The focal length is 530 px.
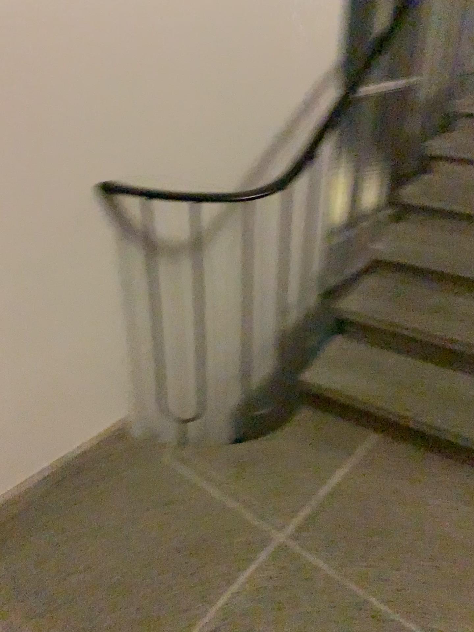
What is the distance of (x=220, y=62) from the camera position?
1.74 m

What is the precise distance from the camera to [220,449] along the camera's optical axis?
1.86 metres

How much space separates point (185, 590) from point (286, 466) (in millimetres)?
538

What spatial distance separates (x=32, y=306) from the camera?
4.84 feet

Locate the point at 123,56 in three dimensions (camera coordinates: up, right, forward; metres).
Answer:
(0.69, -0.31, 1.45)

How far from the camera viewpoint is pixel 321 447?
1.88 m

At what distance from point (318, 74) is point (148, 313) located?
1.28m

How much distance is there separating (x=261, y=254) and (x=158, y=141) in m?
0.80

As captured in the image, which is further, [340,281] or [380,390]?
[340,281]

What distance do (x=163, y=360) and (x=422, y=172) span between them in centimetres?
163

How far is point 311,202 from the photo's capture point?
253 cm

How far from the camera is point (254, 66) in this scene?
188 cm

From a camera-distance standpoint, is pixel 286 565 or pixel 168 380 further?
pixel 168 380

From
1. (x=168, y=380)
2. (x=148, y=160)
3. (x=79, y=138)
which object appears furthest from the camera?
(x=168, y=380)

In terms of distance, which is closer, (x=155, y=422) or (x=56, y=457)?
(x=56, y=457)

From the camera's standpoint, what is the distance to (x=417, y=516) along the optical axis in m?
1.62

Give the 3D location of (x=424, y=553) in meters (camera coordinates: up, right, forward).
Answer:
(-0.70, 0.54, 1.50)

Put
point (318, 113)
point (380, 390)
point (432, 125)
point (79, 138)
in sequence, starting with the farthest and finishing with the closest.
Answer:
point (432, 125), point (318, 113), point (380, 390), point (79, 138)

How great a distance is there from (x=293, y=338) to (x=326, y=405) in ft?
2.59

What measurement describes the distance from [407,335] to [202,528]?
107cm

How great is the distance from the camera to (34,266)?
1.44m

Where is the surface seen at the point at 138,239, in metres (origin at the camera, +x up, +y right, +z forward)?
(0.23, -0.32, 1.71)

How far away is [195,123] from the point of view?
5.72 feet
